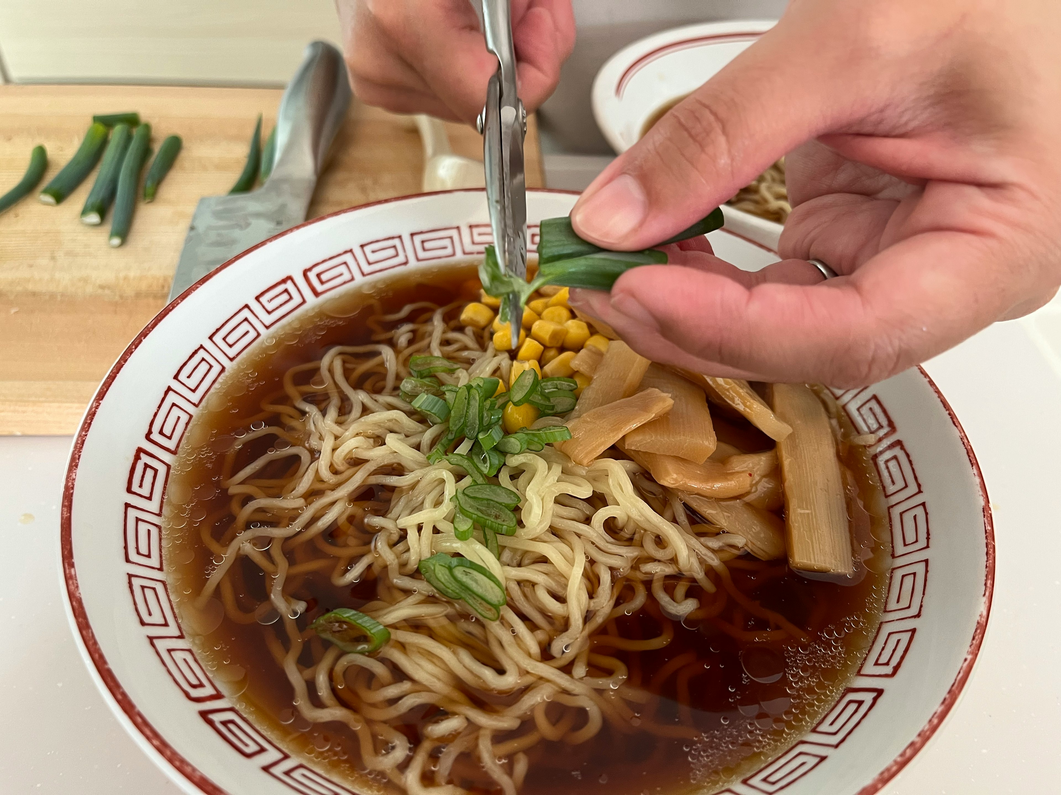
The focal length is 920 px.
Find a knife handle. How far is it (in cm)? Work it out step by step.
Location: (311, 113)
Opposite edges: (292, 178), (330, 45)
Apparent size = √((330 − 292)² + (178 − 45)²) = 138 px
Physical size ≈ 7.1 cm
Distance = focal length × physical size ÷ apparent size = 920 × 7.1 ÷ 138 = 47.3 cm
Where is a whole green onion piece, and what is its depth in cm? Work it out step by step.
Location: (130, 185)
Opposite edges: (113, 247), (144, 124)
Apparent size = √((144 − 113)² + (247 − 124)²) = 127 px
Physical size ≈ 6.4 cm
Distance = focal length × physical size ÷ apparent size = 920 × 6.4 ÷ 127 = 46.4 cm
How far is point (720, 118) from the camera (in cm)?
26.4
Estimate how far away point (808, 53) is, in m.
0.27
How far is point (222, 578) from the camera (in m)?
0.32
